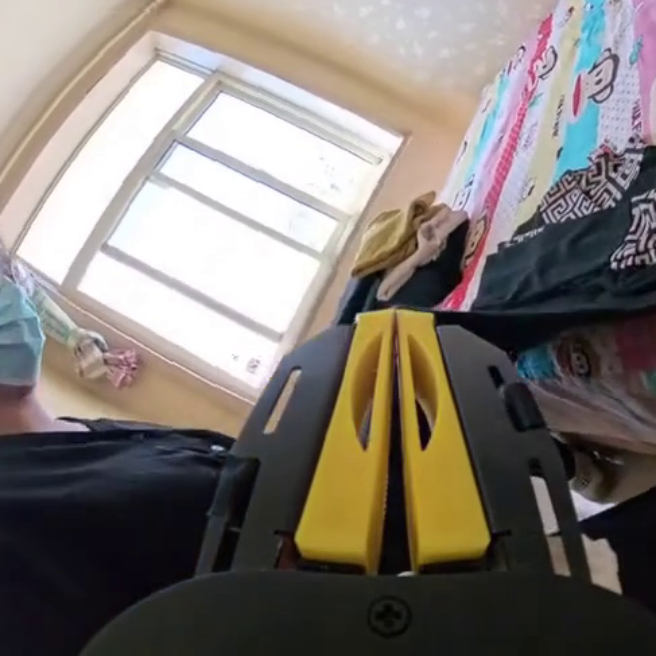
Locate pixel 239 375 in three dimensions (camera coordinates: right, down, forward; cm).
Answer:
(-47.5, 24.6, 198.8)

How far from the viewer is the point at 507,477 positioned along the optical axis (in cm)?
6.4

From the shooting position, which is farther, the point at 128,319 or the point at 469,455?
the point at 128,319

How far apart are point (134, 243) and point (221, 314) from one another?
0.723 meters

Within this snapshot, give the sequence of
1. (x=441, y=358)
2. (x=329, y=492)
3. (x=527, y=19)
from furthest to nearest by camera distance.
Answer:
1. (x=527, y=19)
2. (x=441, y=358)
3. (x=329, y=492)

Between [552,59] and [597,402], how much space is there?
3.594 ft

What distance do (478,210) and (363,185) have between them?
1373mm

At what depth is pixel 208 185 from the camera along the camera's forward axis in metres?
2.220

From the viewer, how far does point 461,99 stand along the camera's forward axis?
185.8 centimetres

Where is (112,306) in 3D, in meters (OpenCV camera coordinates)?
(-1.245, -0.121, 2.017)

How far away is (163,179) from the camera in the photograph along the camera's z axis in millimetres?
2192

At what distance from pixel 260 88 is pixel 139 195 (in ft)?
3.465

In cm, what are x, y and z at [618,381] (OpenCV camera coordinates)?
(31.0, 5.9, 32.6)

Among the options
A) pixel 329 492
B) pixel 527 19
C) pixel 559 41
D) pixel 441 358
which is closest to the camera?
pixel 329 492

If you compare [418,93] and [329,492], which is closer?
[329,492]

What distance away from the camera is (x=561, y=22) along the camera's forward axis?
91.2 centimetres

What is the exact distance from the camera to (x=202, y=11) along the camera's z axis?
2.049 meters

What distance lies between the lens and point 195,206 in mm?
2181

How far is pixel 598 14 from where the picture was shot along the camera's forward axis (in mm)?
650

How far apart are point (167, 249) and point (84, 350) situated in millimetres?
768

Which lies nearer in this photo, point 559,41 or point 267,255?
point 559,41

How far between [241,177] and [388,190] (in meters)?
0.919

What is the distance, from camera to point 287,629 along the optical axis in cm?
4.4
